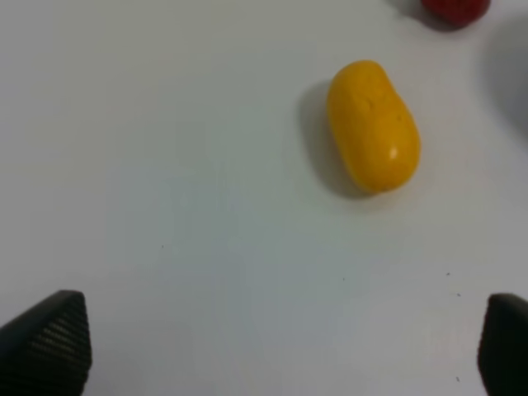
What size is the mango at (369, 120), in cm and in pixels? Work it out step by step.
True span ≈ 10.1 cm
Edges: (347, 66), (397, 186)
Span in pixels = √((397 - 347)² + (186 - 66)²) = 130 px
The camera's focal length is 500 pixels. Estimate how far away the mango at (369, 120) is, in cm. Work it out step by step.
Distance = focal length × true span / span in pixels = 500 × 10.1 / 130 = 38.8 cm
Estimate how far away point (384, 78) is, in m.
0.385
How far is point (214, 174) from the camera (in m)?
0.400
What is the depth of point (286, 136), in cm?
42.1
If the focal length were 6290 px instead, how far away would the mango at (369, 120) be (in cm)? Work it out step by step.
Distance = focal length × true span / span in pixels = 6290 × 10.1 / 130 = 488.7 cm
